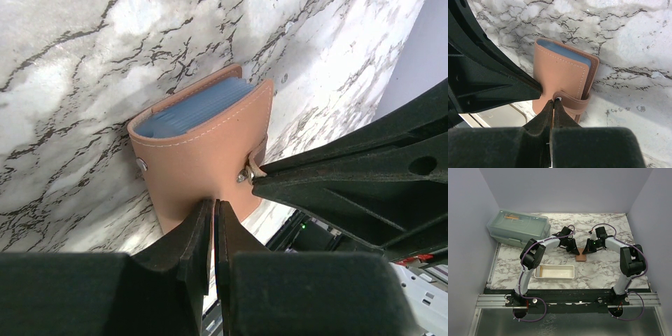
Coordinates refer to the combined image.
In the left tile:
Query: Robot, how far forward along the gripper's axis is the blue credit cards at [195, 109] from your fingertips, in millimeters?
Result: Around 19 mm to go.
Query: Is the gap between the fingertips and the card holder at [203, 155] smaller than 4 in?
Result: yep
